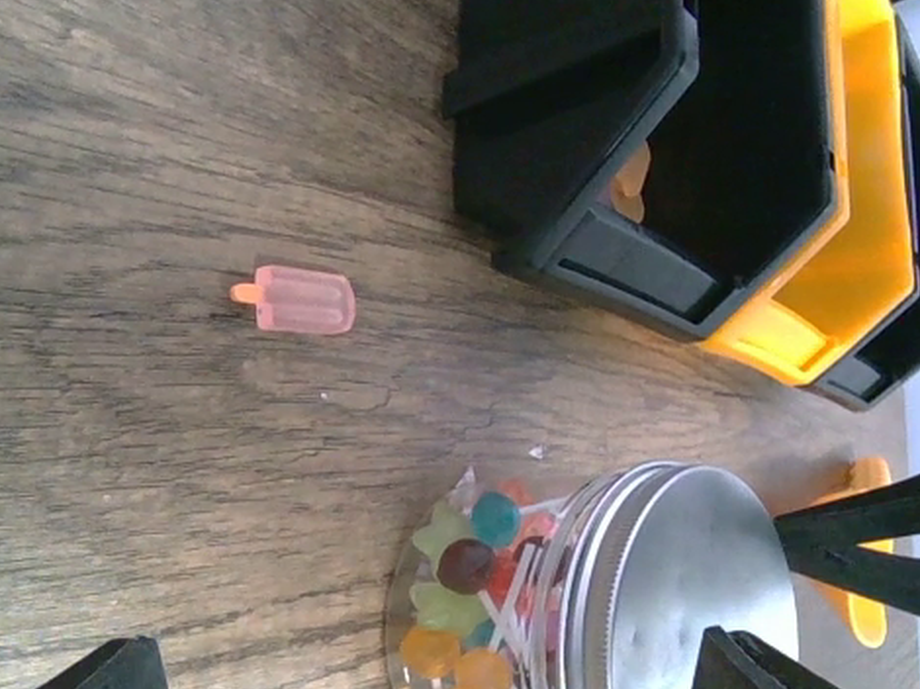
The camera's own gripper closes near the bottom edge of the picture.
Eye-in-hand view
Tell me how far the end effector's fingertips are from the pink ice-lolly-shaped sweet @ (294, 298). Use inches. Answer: 4.3 inches.
